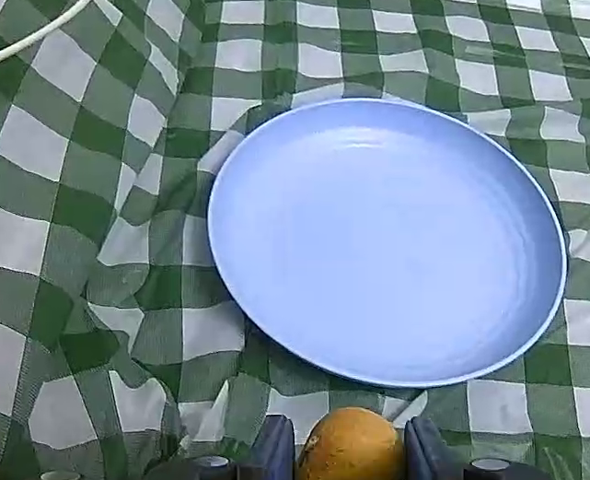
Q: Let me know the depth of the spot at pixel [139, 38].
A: 15.1 in
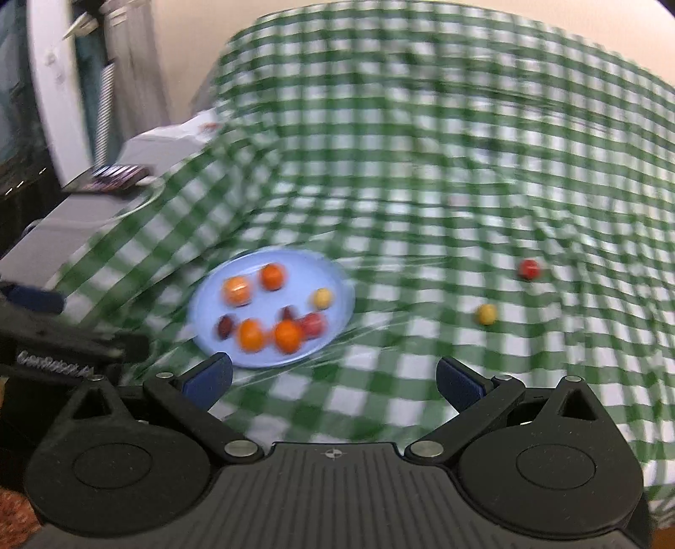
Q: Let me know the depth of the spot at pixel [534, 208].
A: 21.0 in
